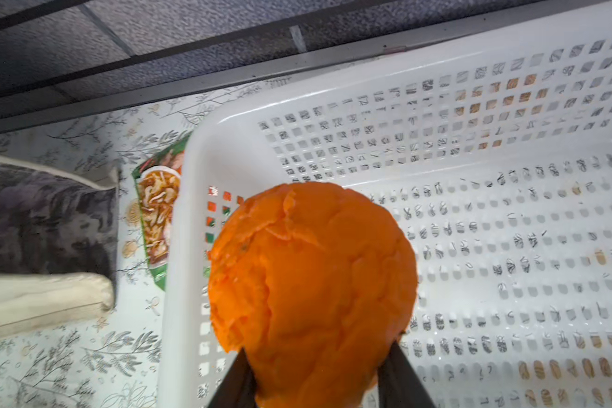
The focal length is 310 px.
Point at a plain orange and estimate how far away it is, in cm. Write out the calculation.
Position in the image: (312, 282)
Edges: (214, 243), (389, 347)
Size in pixels = √((389 − 214)² + (347 − 243)²) = 204 px
Physical size ≈ 5.8 cm
Distance from the camera = focal length × physical size ÷ size in pixels = 310 × 5.8 ÷ 204 = 8.8 cm
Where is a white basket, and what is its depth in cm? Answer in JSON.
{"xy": [554, 146], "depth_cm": 25.2}
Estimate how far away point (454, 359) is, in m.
0.226
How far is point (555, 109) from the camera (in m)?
0.230
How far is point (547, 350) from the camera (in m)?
0.214
